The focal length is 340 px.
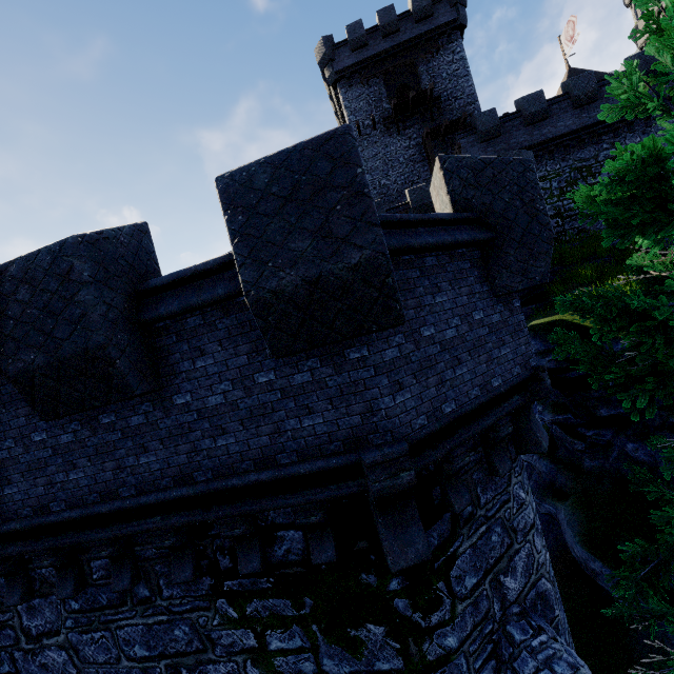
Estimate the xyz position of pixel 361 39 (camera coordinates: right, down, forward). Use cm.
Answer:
(191, -2301, 2606)

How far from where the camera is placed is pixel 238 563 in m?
4.32

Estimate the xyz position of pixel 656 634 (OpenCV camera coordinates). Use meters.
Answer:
(8.37, 7.79, 8.82)

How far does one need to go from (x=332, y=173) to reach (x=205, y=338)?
2344 millimetres

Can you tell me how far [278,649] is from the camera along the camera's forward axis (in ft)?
14.7

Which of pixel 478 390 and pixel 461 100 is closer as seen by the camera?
pixel 478 390

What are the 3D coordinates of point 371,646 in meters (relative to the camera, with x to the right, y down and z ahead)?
(0.43, 3.87, 4.22)

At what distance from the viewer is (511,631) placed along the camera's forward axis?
467 cm

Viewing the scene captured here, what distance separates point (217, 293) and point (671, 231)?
221 inches

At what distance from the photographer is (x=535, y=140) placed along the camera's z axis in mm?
22781

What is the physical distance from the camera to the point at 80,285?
3473 millimetres

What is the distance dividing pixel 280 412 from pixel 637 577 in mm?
4409

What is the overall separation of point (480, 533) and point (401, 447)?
2571mm

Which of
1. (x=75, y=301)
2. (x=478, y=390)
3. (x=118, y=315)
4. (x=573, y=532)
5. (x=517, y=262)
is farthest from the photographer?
(x=573, y=532)

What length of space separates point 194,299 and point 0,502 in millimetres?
4171

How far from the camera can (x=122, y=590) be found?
466cm

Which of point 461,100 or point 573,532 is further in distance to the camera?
point 461,100

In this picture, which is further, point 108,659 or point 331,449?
point 108,659

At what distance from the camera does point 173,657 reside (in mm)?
4801

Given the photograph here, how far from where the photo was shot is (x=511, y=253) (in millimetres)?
4906

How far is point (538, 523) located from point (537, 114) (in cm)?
2632

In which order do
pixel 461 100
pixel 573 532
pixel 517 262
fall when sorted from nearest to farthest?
pixel 517 262 < pixel 573 532 < pixel 461 100

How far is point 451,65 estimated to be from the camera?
2570 cm
